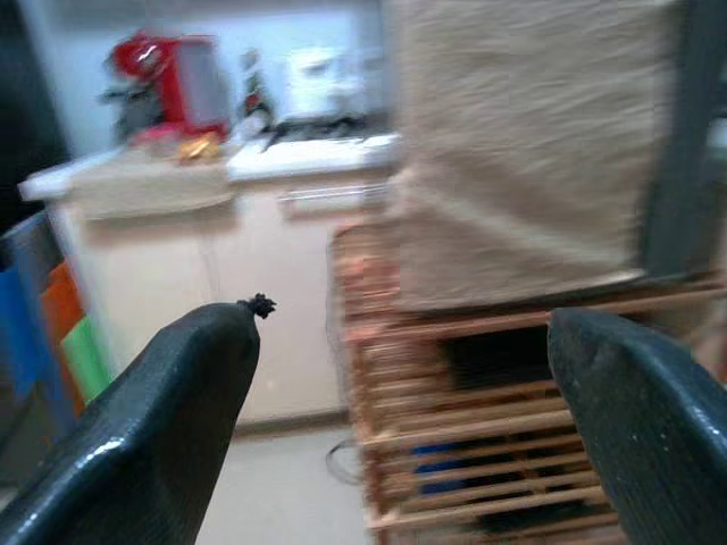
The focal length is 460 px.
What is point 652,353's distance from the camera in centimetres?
7.1

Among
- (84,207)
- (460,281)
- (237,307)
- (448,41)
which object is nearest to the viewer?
(237,307)

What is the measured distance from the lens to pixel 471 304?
58.8 cm

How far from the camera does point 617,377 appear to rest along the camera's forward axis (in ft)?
0.251

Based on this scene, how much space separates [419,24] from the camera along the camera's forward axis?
0.461 meters

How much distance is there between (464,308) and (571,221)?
0.551 ft

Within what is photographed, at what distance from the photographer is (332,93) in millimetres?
1187

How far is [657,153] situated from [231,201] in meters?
0.771

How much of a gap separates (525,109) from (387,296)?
0.342 metres

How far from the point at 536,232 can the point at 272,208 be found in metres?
0.606

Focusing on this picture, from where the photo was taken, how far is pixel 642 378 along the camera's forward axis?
70mm

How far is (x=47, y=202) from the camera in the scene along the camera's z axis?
3.142ft

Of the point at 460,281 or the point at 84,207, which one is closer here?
the point at 460,281

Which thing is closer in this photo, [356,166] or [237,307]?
[237,307]

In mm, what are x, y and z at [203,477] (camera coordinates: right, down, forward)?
(-27, 33, 74)

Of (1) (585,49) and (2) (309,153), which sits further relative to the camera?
(2) (309,153)

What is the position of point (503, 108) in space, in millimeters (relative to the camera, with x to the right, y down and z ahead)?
(146, -176, 496)

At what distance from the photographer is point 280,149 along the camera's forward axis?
100.6cm

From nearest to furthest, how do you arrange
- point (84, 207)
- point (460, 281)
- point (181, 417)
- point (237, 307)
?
point (181, 417) → point (237, 307) → point (460, 281) → point (84, 207)

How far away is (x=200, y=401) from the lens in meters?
0.072

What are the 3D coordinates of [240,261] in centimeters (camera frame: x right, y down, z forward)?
(-28.8, -2.3, 103.8)

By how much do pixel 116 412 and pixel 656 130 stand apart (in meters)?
0.616

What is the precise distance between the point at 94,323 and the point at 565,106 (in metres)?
1.070
